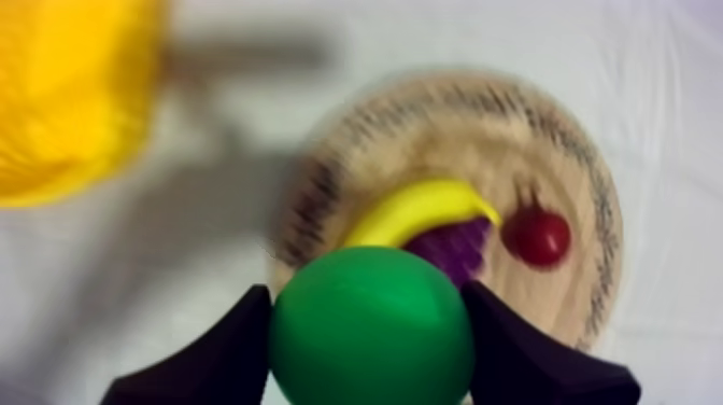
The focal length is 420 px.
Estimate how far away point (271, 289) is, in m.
0.32
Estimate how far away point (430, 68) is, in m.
0.33
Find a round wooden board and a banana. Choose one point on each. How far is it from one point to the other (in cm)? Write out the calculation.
Round wooden board: at (468, 125), depth ≈ 32.6 cm
Banana: at (433, 203), depth ≈ 30.2 cm
Difference in the image plane ≈ 7.2 cm
Depth difference = 32.6 - 30.2 = 2.4 cm
Distance = √(difference in the image plane² + depth difference²) = √(7.2² + 2.4²) = 7.6 cm
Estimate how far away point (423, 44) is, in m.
0.33
